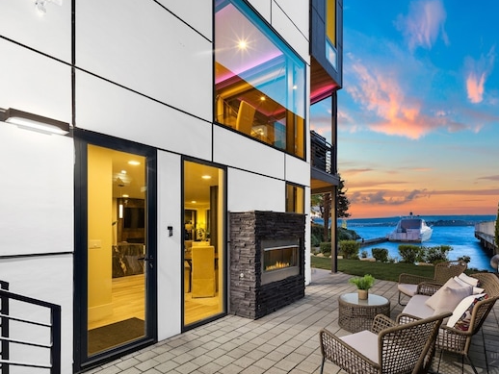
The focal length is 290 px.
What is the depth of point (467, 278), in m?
4.238
